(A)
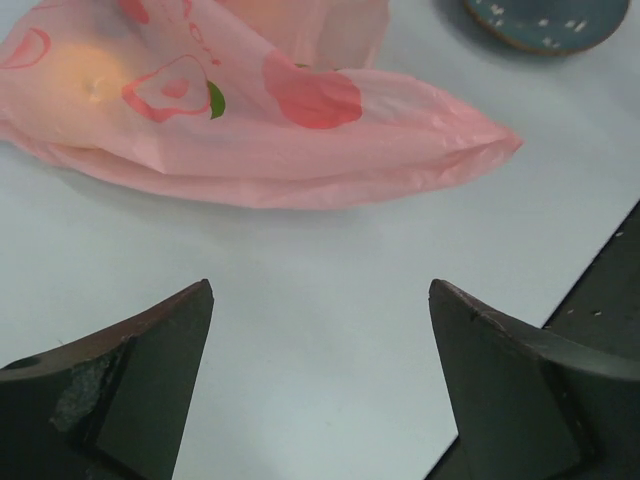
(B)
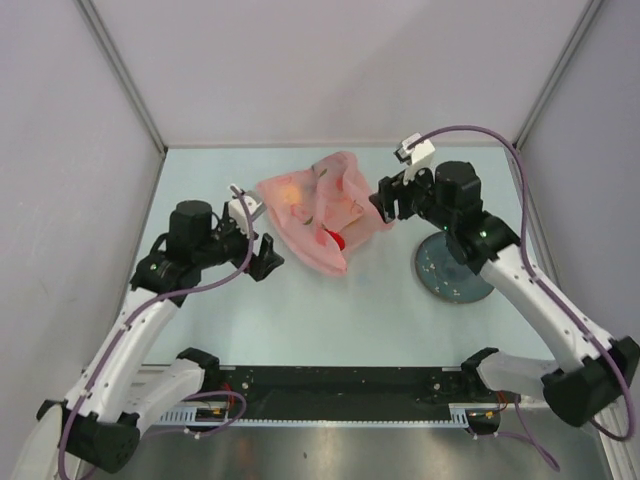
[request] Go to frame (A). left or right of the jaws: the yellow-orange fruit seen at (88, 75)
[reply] left
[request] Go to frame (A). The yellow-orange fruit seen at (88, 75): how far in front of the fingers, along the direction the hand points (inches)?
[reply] 9.1 in
